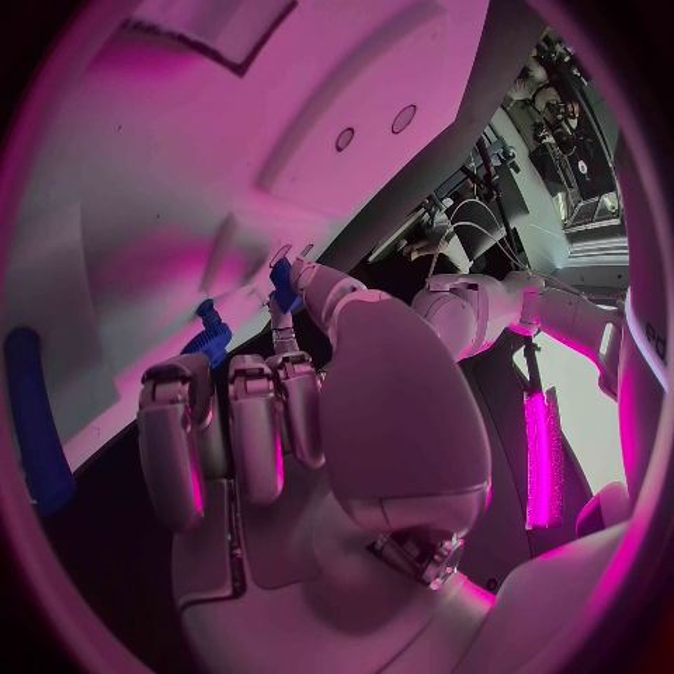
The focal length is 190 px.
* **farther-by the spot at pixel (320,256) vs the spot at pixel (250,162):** 19 cm
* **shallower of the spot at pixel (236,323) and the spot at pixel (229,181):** The spot at pixel (229,181)
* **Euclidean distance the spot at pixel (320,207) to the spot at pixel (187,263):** 9 cm
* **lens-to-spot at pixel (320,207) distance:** 12 cm
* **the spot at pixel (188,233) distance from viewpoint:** 7 cm
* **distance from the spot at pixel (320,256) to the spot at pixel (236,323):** 13 cm
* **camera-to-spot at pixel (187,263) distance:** 8 cm
